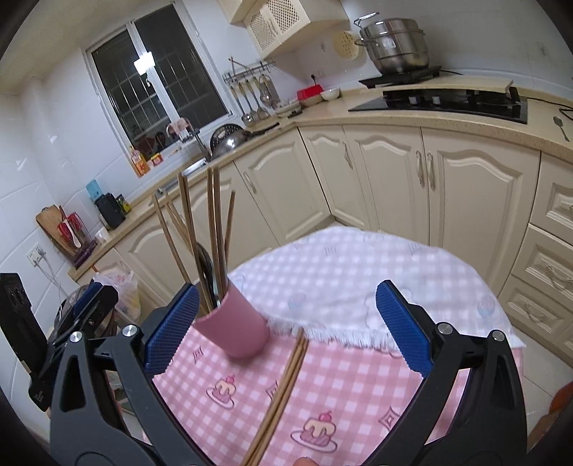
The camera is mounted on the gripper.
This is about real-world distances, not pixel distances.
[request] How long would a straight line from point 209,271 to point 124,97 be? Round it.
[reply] 1.79 metres.
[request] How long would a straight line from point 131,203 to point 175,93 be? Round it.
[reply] 0.92 metres.
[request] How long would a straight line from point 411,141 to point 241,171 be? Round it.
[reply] 0.87 metres.
